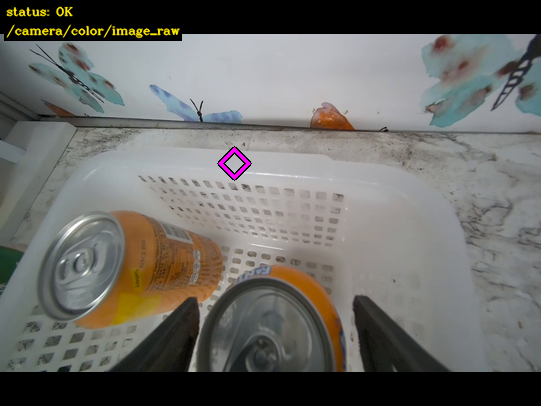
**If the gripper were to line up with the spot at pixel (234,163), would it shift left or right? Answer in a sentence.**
It's left for the spot at pixel (234,163).

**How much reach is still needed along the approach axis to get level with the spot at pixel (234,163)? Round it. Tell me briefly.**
Roughly 6cm ahead of the tips.

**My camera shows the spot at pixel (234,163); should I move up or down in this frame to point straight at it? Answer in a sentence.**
Head up to aim at the spot at pixel (234,163).

